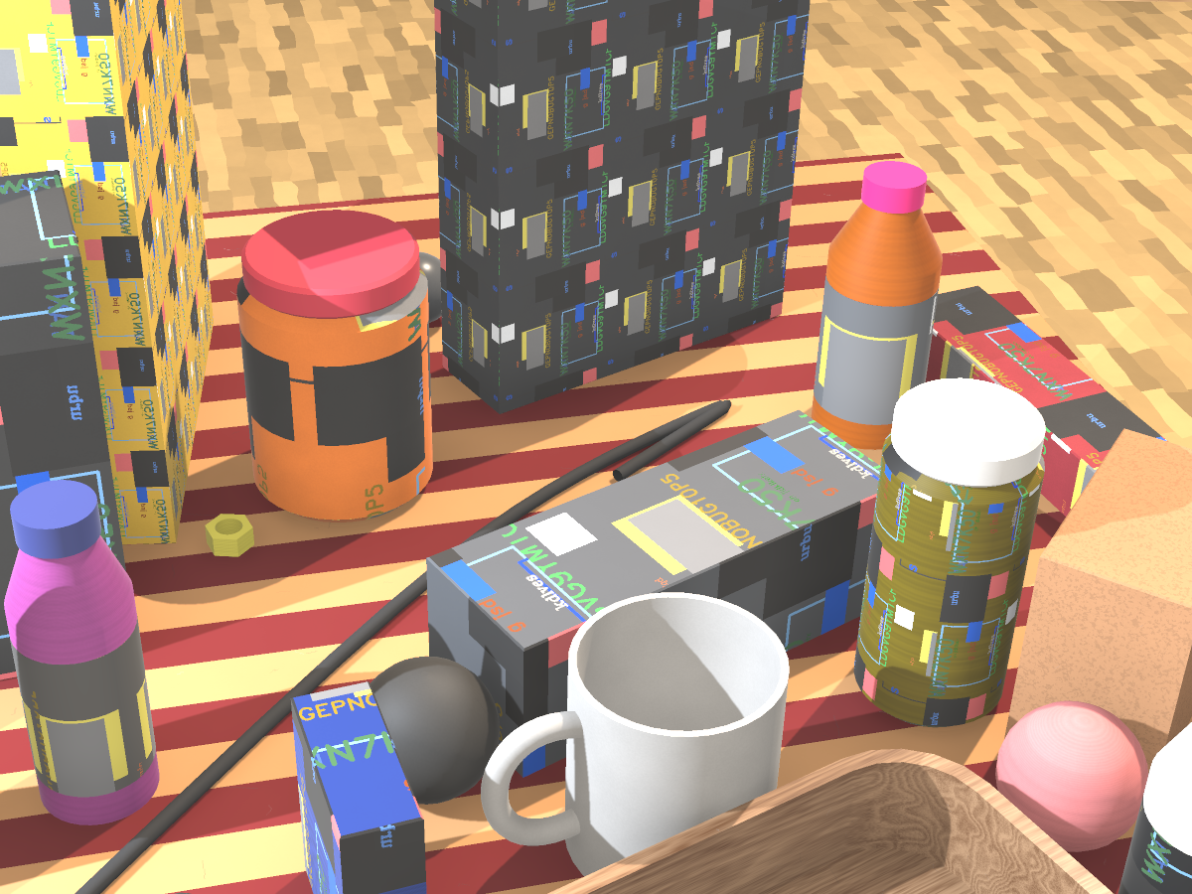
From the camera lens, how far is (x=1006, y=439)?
72.0cm

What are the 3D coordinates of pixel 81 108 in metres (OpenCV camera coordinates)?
(-0.205, -0.135, 0.757)

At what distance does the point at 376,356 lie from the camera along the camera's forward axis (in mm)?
847

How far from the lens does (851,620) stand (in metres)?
0.85

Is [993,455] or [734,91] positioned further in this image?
[734,91]

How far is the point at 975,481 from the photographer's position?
715 mm

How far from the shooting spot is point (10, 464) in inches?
29.31

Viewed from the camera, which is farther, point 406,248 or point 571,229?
point 571,229

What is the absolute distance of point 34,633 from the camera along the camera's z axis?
0.68 meters

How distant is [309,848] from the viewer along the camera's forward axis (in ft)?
2.27

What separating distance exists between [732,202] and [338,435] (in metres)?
0.27

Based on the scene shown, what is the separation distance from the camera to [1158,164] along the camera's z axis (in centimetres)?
302.3

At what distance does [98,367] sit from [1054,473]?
44.8cm

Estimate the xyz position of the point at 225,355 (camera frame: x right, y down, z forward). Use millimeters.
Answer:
(-198, -49, 1020)

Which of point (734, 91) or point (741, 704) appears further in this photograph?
point (734, 91)

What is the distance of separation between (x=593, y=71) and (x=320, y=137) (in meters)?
2.19

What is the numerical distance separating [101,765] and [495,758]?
6.16 inches
